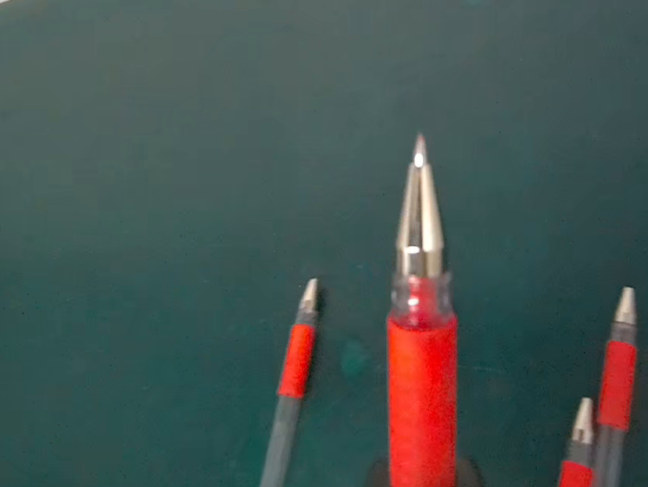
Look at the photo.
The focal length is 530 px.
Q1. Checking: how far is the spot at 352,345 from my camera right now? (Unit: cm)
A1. Roughly 25.1 cm

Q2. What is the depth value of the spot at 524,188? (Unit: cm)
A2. Roughly 24.6 cm

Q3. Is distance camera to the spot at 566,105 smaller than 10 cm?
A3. No

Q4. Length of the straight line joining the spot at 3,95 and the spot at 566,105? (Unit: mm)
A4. Roughly 451 mm

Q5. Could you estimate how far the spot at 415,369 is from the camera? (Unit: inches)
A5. Roughly 2.9 in

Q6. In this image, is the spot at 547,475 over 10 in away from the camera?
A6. No

